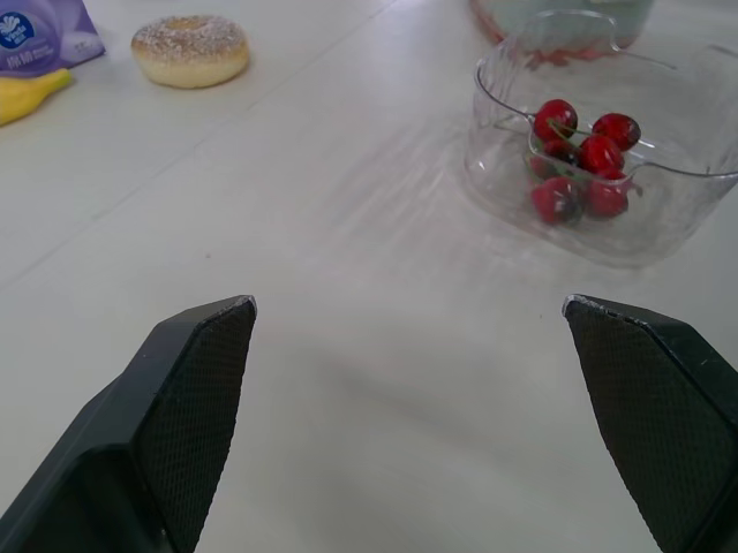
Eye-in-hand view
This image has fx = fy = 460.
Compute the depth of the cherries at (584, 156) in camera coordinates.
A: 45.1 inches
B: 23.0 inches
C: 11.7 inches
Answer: C
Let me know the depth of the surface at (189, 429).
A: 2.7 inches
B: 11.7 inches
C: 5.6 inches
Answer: A
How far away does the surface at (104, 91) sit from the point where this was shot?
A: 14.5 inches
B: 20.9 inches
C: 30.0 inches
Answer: A
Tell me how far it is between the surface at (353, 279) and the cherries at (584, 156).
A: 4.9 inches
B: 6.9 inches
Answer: B
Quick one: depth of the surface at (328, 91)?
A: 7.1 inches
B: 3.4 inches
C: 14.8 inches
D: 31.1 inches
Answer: C
